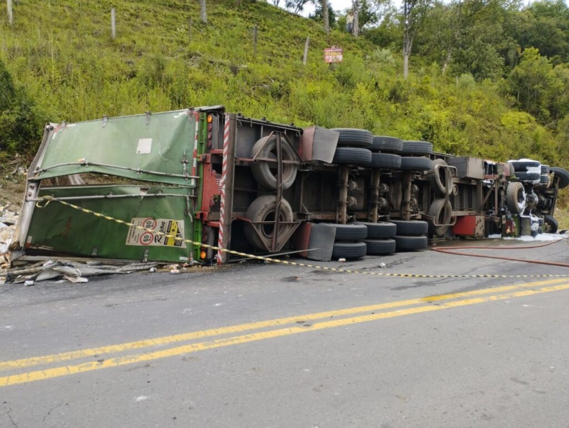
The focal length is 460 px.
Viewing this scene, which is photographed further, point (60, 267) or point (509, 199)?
point (509, 199)

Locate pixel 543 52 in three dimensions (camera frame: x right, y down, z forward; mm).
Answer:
(27578, -17174, 48750)

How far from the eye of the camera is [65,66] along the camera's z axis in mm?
13117

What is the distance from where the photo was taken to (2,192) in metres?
9.54

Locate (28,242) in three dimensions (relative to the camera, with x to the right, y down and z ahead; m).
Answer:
(-3.74, 0.42, 6.68)

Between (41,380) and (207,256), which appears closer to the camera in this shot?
(41,380)

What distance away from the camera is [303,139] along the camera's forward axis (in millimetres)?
8211

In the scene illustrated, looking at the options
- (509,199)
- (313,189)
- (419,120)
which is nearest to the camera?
(313,189)

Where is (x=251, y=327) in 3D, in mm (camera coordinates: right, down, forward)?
(-304, 1044, 4211)

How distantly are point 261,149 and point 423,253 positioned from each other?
14.5 ft

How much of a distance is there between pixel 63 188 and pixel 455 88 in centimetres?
2645

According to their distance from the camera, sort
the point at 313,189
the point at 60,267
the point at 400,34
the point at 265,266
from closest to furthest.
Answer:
the point at 60,267 < the point at 265,266 < the point at 313,189 < the point at 400,34

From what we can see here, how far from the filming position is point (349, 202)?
29.6 ft

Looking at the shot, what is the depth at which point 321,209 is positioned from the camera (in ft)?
29.2

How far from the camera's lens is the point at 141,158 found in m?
6.98

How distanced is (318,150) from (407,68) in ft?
77.0

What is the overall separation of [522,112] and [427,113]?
13.8 metres

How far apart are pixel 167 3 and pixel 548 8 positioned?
48.0m

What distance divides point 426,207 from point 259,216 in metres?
5.86

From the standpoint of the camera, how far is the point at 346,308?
493 centimetres

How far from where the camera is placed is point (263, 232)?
24.4ft

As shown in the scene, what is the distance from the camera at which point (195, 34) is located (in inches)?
963

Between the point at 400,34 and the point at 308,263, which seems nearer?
the point at 308,263
